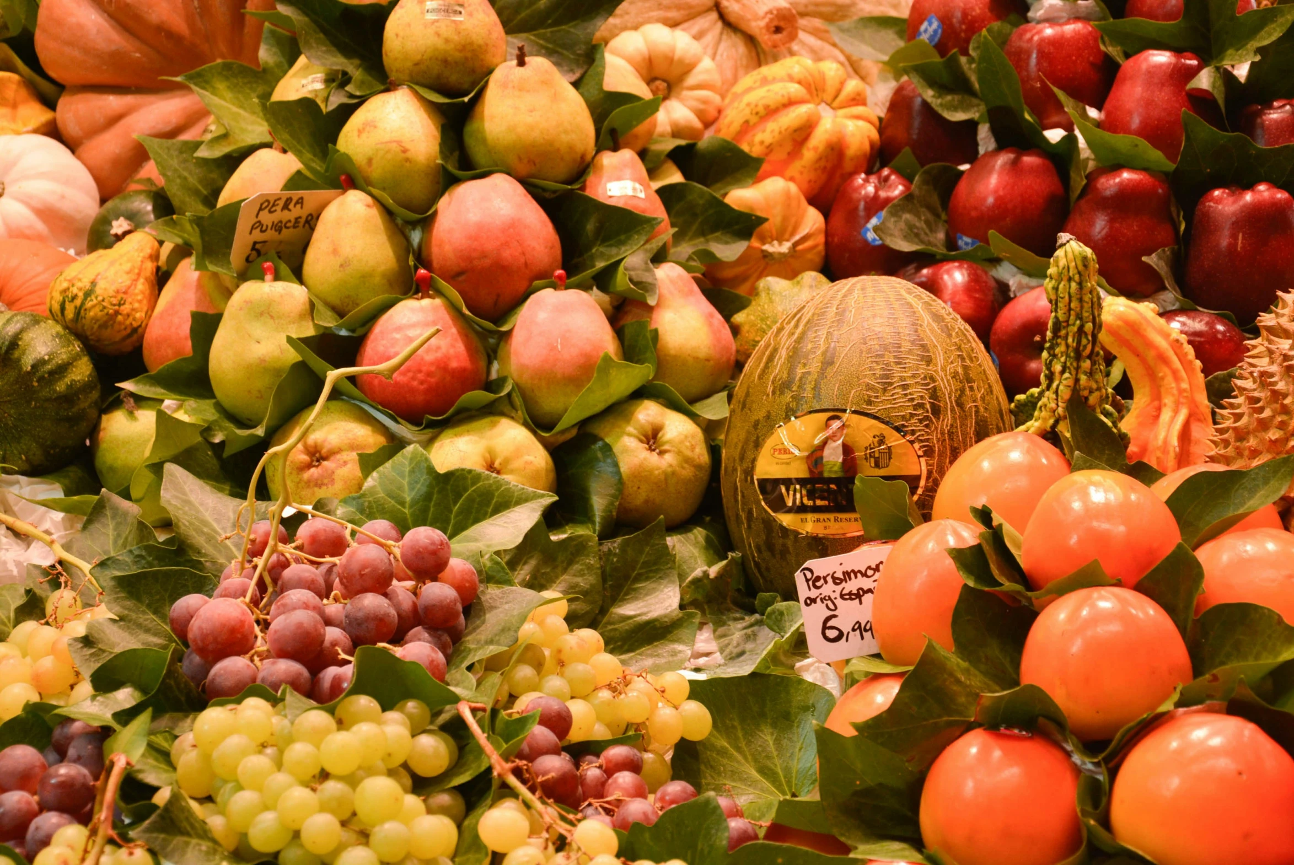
the melon at x=848, y=419 rearward offset from the persimmon at x=1104, y=658: 28.5 cm.
distance camera to the red blushed pear at x=430, y=361: 89.5 cm.
sensor-to-pear at x=256, y=345 distance: 90.0 cm.
